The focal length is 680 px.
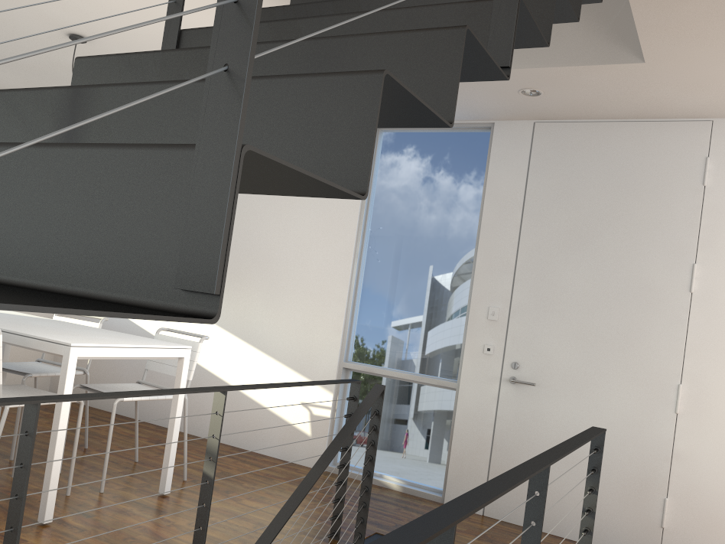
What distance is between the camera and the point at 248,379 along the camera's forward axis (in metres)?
4.51

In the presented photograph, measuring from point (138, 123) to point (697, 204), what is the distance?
3054 millimetres

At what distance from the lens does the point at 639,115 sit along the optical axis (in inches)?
137

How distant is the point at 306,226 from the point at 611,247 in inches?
74.7

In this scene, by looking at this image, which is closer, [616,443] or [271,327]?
[616,443]

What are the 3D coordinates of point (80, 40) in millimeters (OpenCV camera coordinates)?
(-206, -169, 498)

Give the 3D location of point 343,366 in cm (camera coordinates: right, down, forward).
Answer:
(-12, 59, 420)

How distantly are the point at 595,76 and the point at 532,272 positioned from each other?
1101mm

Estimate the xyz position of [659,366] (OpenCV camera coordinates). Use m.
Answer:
(1.47, 0.47, 3.35)

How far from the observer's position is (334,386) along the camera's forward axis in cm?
420

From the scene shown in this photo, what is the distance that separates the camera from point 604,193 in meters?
3.57

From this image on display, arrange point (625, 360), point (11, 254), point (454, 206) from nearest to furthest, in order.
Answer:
point (11, 254)
point (625, 360)
point (454, 206)

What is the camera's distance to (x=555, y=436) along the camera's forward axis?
139 inches

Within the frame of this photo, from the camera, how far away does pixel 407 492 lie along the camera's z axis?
12.8 feet

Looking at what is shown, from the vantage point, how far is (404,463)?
4.02m

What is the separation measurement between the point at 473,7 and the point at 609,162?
2.48 metres

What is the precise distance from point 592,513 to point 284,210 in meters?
2.77

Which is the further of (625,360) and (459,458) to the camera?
(459,458)

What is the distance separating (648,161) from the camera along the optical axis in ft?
11.4

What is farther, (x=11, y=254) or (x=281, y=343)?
(x=281, y=343)

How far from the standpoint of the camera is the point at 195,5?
289cm

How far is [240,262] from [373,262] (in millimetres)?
991

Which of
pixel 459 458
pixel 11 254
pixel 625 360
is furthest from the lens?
pixel 459 458
